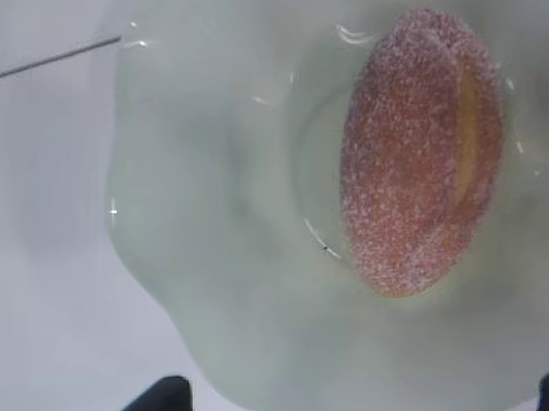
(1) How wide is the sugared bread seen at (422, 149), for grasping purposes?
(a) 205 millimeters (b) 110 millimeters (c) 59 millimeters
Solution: c
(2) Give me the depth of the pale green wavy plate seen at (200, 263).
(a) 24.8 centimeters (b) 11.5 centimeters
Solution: a
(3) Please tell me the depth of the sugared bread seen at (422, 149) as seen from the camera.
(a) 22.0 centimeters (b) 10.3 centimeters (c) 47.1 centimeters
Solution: a
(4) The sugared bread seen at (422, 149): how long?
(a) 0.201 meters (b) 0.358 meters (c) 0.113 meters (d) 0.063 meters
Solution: c
